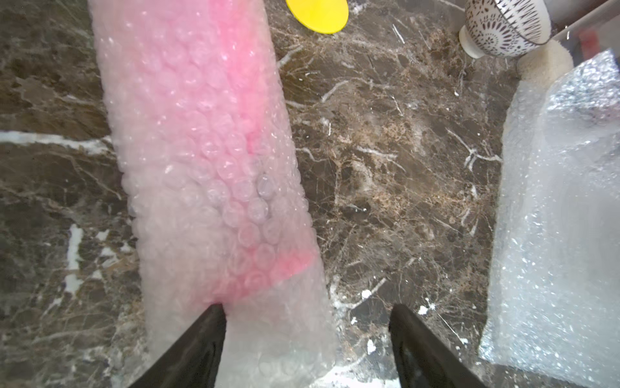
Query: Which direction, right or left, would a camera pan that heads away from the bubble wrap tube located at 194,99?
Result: Right.
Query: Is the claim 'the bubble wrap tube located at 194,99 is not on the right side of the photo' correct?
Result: Yes.
